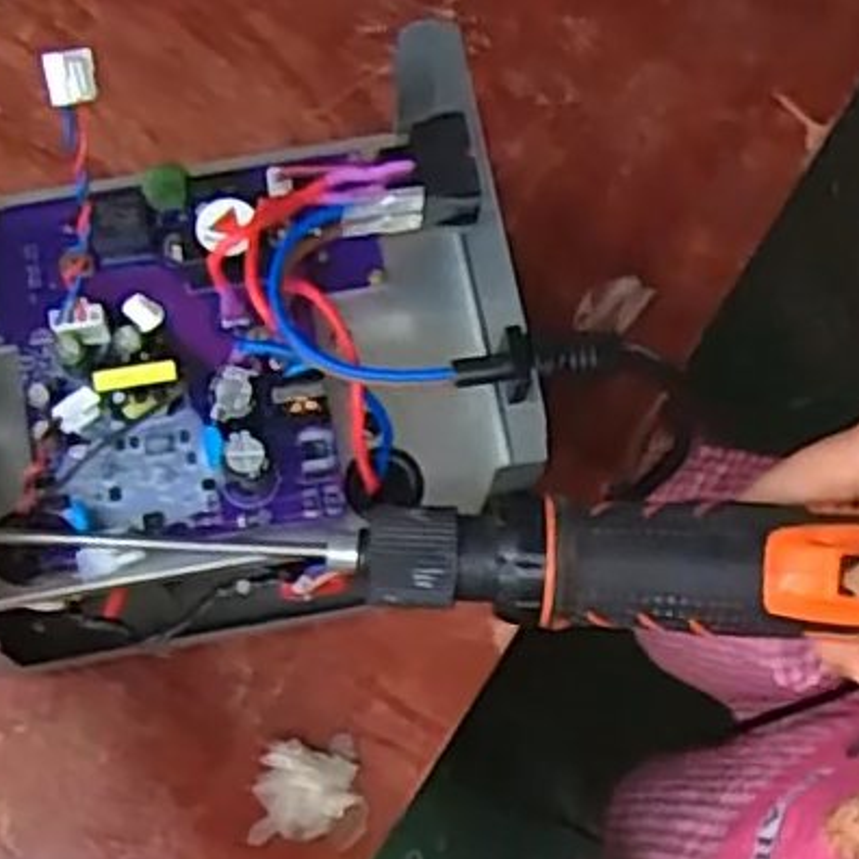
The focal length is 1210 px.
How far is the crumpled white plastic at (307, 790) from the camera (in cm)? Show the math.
Edge pixels: (251, 793), (362, 794)
Real span ~ 4.7 cm
Span in the image = sqrt((362 - 251)**2 + (794 - 793)**2) = 111 px
Depth = focal length * real span / span in the image = 1210 * 4.7 / 111 = 51.2 cm
